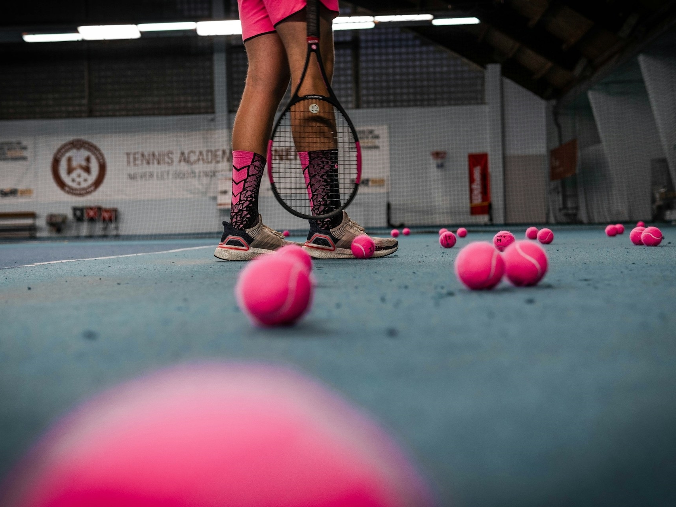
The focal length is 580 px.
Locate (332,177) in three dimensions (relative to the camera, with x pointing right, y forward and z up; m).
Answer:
(-0.02, 2.34, 0.31)

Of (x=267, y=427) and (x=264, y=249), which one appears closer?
(x=267, y=427)

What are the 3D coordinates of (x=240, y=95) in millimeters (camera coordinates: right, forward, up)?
(-2143, 12621, 3457)

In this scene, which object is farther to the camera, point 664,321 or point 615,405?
point 664,321

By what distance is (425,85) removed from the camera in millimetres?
12576

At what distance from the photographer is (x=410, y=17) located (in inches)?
396

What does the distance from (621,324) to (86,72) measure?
1401 cm

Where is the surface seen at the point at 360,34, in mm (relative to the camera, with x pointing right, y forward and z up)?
(499, 12490, 4749)

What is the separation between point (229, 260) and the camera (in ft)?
7.59

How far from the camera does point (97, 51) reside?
12762 millimetres

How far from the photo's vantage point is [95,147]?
42.3 ft

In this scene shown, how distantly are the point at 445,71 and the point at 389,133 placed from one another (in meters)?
1.79

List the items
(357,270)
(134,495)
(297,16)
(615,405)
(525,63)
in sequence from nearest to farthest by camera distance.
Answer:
(134,495), (615,405), (357,270), (297,16), (525,63)

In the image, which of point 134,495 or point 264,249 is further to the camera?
point 264,249

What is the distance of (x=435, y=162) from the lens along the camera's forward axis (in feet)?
42.2

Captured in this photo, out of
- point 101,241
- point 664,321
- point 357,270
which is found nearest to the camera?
point 664,321

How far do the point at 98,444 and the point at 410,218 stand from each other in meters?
12.5

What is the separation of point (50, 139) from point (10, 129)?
0.95 m

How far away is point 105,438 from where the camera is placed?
1.58 feet

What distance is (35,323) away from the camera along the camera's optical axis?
0.95 meters

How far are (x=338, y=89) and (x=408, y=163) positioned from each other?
226 cm

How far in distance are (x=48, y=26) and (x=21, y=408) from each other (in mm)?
12009

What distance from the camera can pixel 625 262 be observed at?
1.95 m
